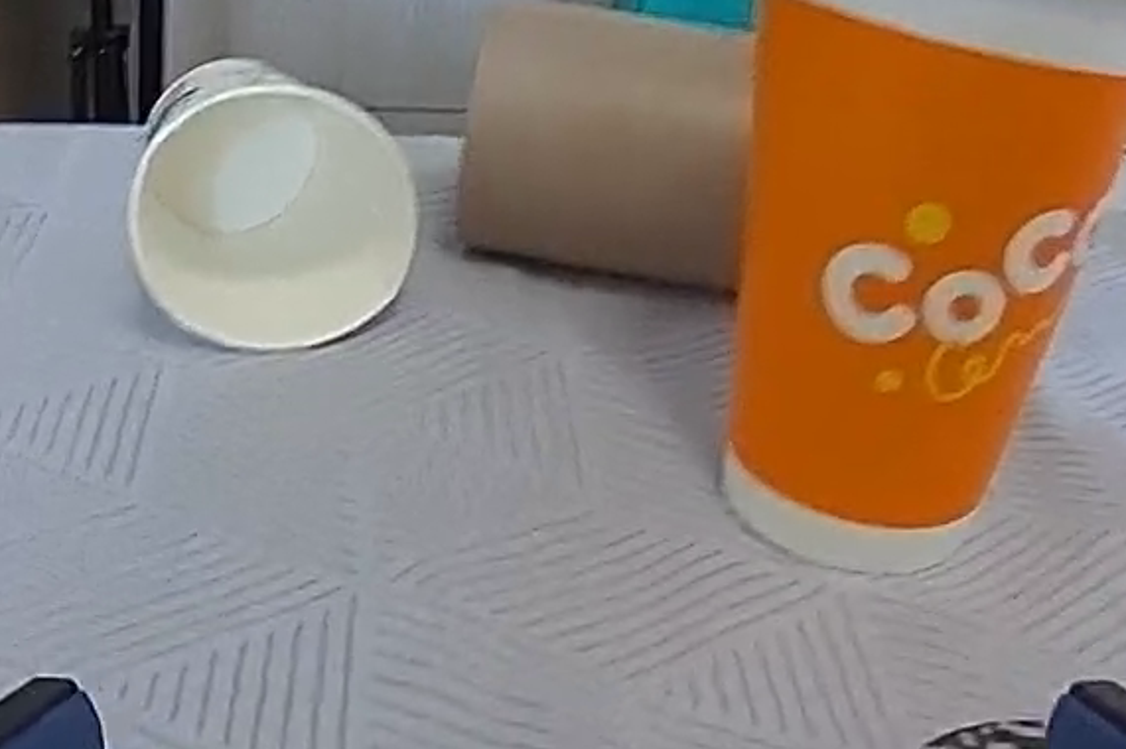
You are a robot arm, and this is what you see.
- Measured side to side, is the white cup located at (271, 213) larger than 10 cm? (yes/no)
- No.
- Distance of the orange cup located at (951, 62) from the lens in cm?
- About 25.1 cm.
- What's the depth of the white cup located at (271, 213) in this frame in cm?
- About 36.1 cm.
